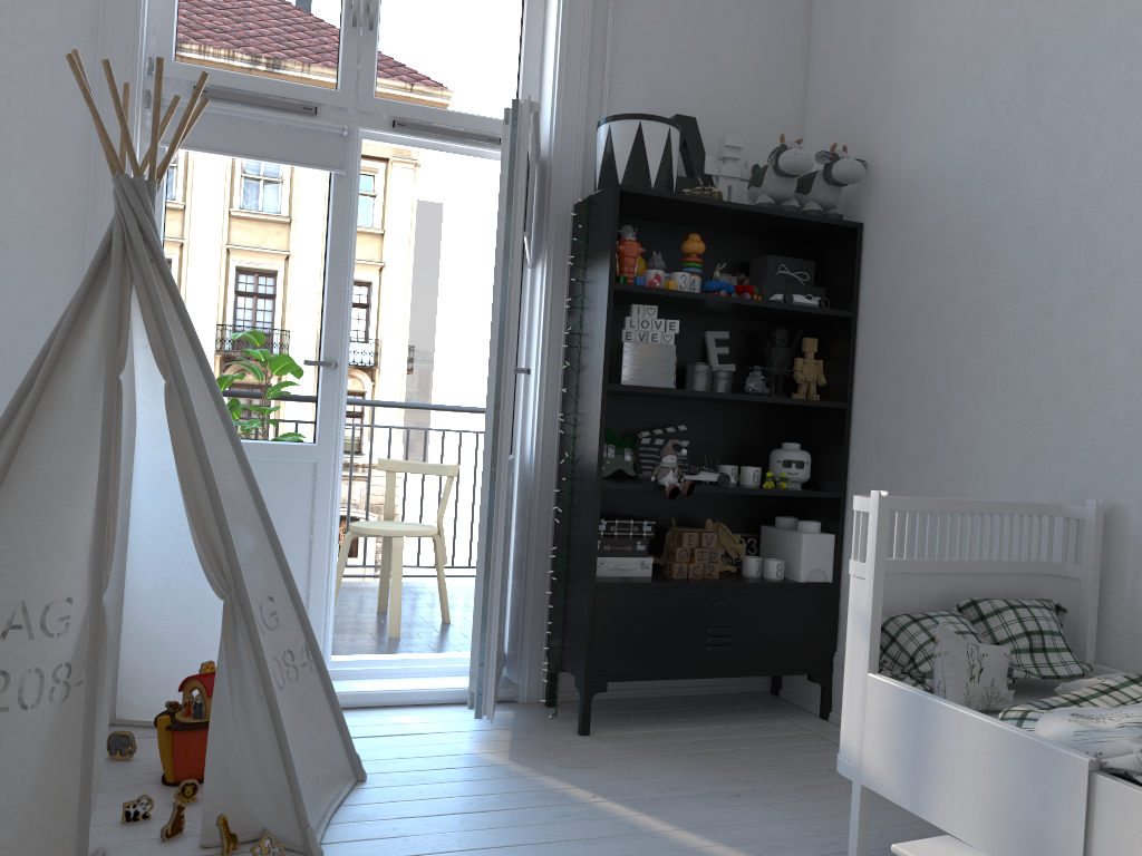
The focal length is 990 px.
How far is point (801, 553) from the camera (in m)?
3.354
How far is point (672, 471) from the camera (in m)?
3.025
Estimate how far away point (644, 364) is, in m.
3.096
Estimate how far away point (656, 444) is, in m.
3.337
